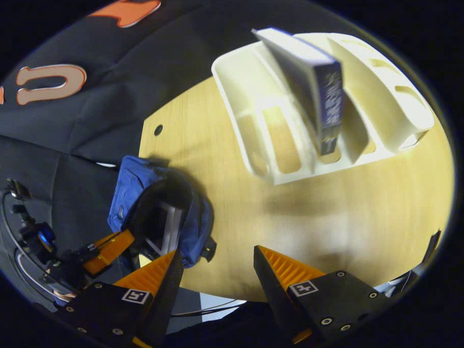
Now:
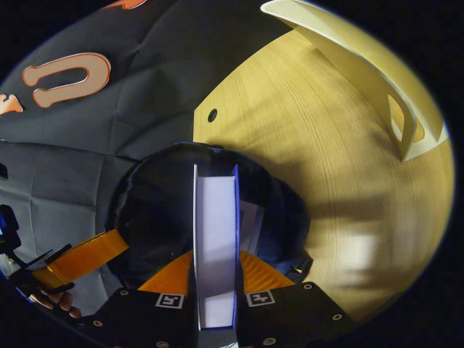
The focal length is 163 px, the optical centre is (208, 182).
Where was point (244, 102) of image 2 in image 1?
[183, 125]
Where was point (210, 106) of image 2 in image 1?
[158, 121]
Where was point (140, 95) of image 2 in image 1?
[102, 104]
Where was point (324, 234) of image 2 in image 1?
[224, 224]
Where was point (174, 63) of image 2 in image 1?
[137, 82]
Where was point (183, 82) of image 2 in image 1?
[140, 98]
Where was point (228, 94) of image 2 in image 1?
[174, 114]
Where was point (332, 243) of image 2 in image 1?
[229, 230]
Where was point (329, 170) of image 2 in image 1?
[228, 184]
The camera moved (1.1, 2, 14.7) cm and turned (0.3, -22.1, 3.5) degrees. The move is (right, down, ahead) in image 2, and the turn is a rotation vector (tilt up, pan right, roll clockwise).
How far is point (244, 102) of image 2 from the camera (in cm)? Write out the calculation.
Same point in image 1: (183, 125)
Lens distortion: too large to triangulate
Estimated depth: about 37.9 cm
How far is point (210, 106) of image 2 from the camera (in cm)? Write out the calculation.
Same point in image 1: (158, 121)
Lens distortion: too large to triangulate
Estimated depth: about 53.8 cm
